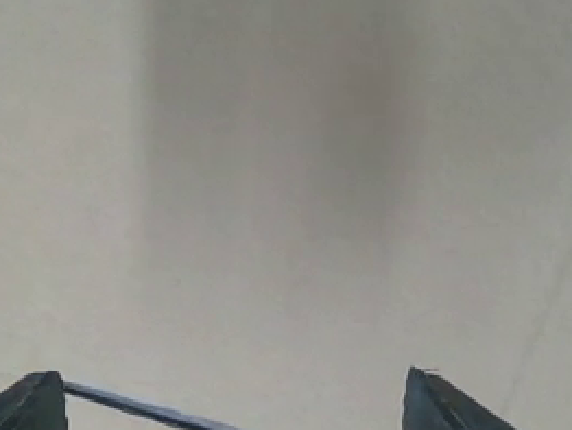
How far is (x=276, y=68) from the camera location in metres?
0.20

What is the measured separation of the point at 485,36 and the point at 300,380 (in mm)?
101

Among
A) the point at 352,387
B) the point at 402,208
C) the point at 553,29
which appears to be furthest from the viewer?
the point at 352,387

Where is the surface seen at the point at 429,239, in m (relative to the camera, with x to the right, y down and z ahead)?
(0.034, 0.006, 0.211)

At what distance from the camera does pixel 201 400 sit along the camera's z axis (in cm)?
23.8

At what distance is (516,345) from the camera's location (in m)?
0.22

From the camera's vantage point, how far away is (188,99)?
0.21 metres

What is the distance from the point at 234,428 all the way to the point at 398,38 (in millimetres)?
117

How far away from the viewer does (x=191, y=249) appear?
0.726ft

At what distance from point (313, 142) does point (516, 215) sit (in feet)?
0.17

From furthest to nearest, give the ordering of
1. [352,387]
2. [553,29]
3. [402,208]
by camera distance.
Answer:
[352,387]
[402,208]
[553,29]

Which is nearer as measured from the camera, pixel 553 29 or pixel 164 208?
pixel 553 29

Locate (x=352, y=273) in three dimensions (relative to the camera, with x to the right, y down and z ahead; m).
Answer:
(0.016, 0.015, 0.217)

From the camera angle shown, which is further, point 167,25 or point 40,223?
point 40,223

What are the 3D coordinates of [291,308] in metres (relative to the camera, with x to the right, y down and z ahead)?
(0.001, 0.025, 0.223)

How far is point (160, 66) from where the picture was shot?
0.671ft

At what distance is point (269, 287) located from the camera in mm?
222

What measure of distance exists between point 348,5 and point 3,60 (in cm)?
8.5

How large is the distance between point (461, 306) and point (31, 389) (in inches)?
4.70

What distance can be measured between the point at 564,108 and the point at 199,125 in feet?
0.27

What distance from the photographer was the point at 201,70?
204mm

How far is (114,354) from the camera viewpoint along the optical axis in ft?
0.78
